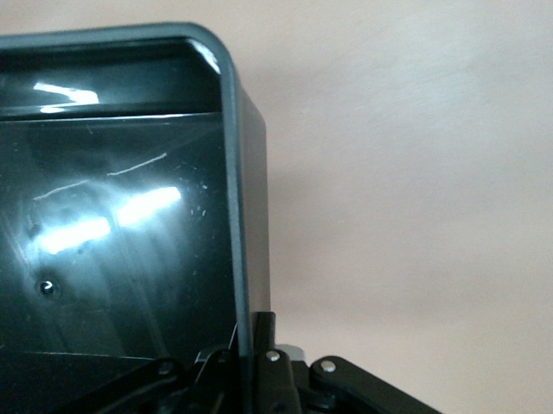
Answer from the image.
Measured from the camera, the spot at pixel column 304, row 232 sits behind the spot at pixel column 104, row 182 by 14.3 cm.
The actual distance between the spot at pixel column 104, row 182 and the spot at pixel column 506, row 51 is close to 34.8 cm.
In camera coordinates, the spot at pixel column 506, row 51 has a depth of 29.7 cm.
